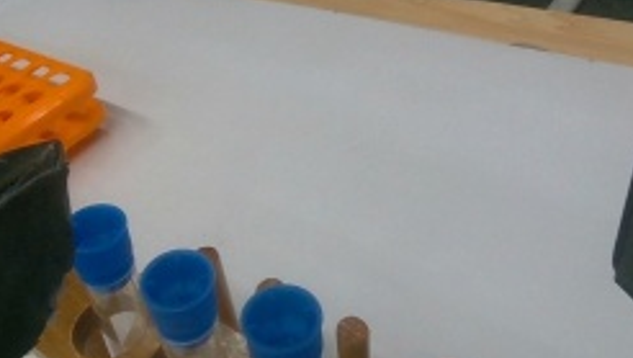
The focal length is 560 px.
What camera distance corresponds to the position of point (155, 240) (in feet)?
0.986

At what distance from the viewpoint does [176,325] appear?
0.121 meters

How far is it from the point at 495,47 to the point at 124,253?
1.103 feet

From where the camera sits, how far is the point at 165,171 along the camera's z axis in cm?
34.2

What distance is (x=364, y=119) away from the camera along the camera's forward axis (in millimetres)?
358

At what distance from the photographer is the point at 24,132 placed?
314 millimetres

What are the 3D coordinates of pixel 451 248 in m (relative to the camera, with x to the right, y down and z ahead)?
(0.065, 0.033, 0.278)

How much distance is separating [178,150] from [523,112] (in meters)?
0.217

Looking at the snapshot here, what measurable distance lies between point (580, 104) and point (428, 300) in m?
0.173

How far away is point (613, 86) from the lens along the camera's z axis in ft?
1.168

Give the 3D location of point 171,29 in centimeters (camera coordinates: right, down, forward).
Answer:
(-12.9, -13.2, 48.0)

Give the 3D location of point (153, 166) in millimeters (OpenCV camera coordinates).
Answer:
(-103, -8, 346)

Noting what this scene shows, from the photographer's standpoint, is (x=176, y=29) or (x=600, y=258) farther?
(x=176, y=29)

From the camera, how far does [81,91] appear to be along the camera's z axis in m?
0.337

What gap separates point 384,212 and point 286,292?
18.6 centimetres

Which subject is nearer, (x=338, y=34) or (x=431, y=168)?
(x=431, y=168)

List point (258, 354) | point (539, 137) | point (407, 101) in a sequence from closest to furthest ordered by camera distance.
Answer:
point (258, 354) < point (539, 137) < point (407, 101)

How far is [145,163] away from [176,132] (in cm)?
3.2

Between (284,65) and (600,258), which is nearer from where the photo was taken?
(600,258)

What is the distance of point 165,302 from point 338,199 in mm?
193

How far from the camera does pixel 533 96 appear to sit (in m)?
0.357

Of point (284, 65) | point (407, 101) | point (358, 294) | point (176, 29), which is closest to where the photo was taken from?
point (358, 294)

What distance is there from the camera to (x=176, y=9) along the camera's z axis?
1.664ft
